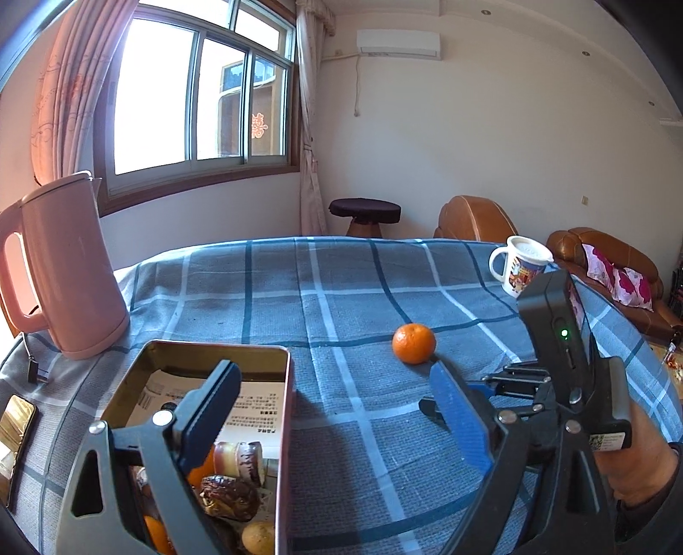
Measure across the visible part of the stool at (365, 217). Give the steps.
Actual size ≈ 52.6 cm
Opposite edges: (334, 214), (398, 221)
Size in the image = √((398 - 334)² + (221 - 214)²) = 64 px
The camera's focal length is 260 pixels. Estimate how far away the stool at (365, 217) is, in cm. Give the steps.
Depth = focal length · actual size / size in the image = 260 · 52.6 / 64 = 213.7 cm
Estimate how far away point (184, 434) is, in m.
0.065
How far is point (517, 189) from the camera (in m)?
1.898
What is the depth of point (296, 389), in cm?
23.5
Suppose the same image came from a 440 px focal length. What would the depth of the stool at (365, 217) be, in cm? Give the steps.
Depth = focal length · actual size / size in the image = 440 · 52.6 / 64 = 361.6 cm
